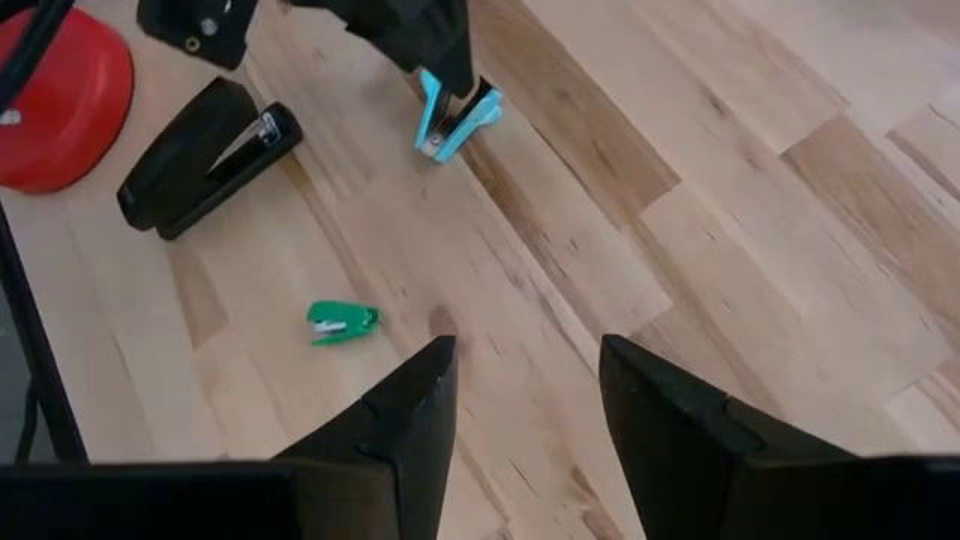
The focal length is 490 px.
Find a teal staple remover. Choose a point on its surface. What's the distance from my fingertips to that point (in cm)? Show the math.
Where the fingertips would meet: pixel (534, 354), depth ≈ 10.9 cm
Teal staple remover: pixel (447, 128), depth ≈ 29.1 cm
Forward = object depth − fingertip depth = 29.1 − 10.9 = 18.2 cm
Right of the fingertips ≈ -3.4 cm
Down from the fingertips ≈ -10.3 cm
Total distance = √(forward² + right² + down²) = √(18.2² + (-3.4)² + (-10.3)²) = 21.2 cm
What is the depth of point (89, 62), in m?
0.361
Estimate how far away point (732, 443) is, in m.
0.062
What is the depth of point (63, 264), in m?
0.364
